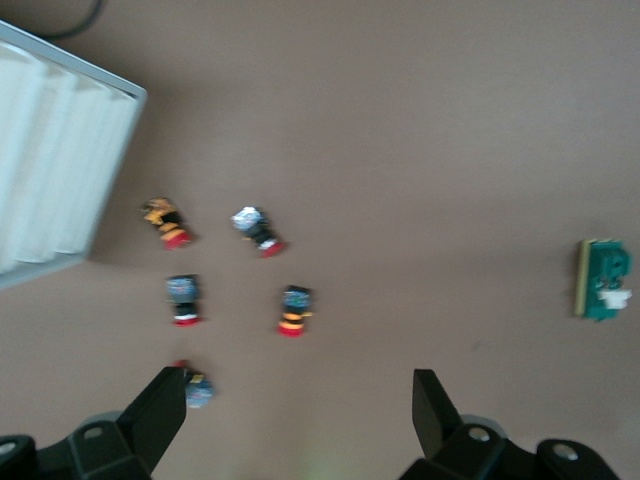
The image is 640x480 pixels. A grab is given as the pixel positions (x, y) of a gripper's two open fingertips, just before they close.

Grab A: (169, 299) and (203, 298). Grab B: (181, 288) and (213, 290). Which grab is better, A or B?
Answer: A

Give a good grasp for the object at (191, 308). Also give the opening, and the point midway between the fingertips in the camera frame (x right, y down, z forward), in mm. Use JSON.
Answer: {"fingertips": [[166, 292], [205, 289]], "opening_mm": 64, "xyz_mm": [-220, 75, 619]}

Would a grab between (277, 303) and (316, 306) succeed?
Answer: Yes

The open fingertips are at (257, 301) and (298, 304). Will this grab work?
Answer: No

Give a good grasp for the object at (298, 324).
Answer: [[279, 305], [314, 312]]

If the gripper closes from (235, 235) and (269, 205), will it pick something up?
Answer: Yes

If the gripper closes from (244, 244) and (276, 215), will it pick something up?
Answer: Yes

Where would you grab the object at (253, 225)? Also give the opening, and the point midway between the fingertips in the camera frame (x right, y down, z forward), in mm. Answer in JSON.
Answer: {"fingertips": [[247, 241], [273, 218]], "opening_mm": 55, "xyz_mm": [-97, -22, 599]}

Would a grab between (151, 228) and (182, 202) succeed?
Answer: Yes

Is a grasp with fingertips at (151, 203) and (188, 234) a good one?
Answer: No

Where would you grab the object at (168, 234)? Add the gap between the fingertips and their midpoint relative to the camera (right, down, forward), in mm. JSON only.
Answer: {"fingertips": [[153, 228], [184, 211]], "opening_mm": 56, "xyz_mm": [-238, -37, 597]}

